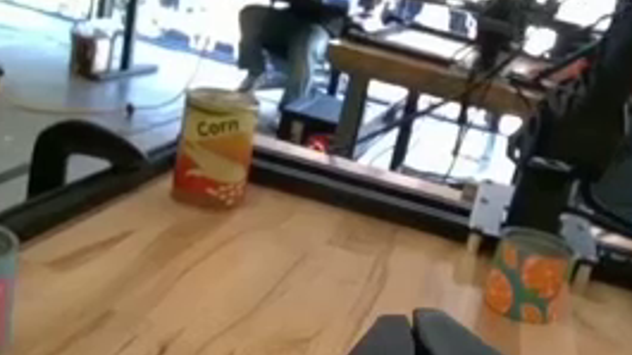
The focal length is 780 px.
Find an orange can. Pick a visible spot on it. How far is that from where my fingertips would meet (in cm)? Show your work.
Where the fingertips would meet: at (408, 346), depth ≈ 11.0 cm
Orange can: at (215, 153), depth ≈ 67.0 cm
Forward = object depth - fingertip depth = 67.0 - 11.0 = 56.0 cm
Right of the fingertips ≈ -11.5 cm
Down from the fingertips ≈ -6.9 cm
Distance = sqrt(forward^2 + right^2 + down^2) = sqrt(56.0^2 + (-11.5)^2 + (-6.9)^2) = 57.6 cm
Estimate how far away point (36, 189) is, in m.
0.706
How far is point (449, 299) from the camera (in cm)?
62.0
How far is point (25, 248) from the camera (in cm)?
54.0
